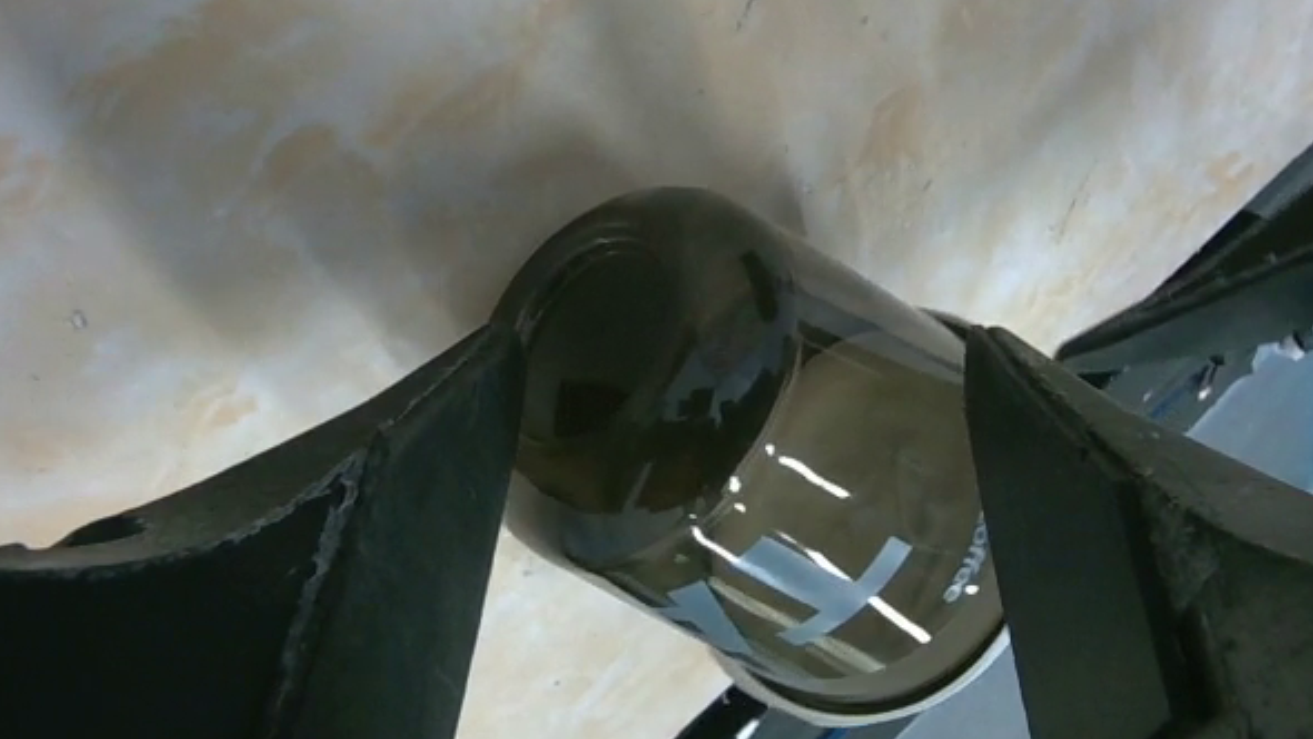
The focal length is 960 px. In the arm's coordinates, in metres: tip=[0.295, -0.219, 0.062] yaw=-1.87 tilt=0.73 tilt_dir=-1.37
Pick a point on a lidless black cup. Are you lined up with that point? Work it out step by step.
Lidless black cup: at (742, 484)
Spot straight below the gripper: (741, 354)
Gap right in the image ≈ -0.010 m
Gap up in the image ≈ -0.011 m
Image right, in the arm's axes = (cos(yaw), sin(yaw)) = (cos(-1.87), sin(-1.87)) = (-0.295, -0.956)
Image up, in the arm's axes = (-sin(yaw), cos(yaw)) = (0.956, -0.295)
Move = gap right · image right + gap up · image up = -0.010 · (-0.295, -0.956) + (-0.011) · (0.956, -0.295) = (-0.008, 0.013) m
Goal = tip + move = (0.295, -0.219) + (-0.008, 0.013) = (0.287, -0.206) m
Distance to move = √((-0.008)² + 0.013²) = 0.015 m
Lined up (within 0.02 m)? 0.015 < 0.02, so yes
